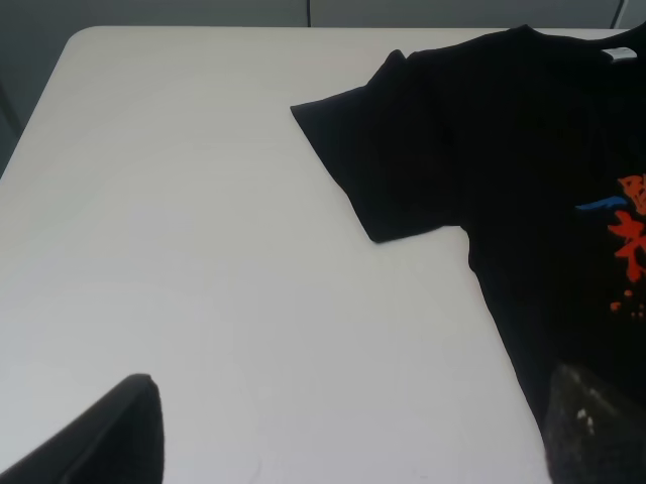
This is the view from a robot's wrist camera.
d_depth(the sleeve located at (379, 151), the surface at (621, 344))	0.120 m
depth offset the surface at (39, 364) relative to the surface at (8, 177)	-0.107 m
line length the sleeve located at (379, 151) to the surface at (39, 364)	0.325 m
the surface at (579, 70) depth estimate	0.630 m
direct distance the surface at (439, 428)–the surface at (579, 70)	0.418 m
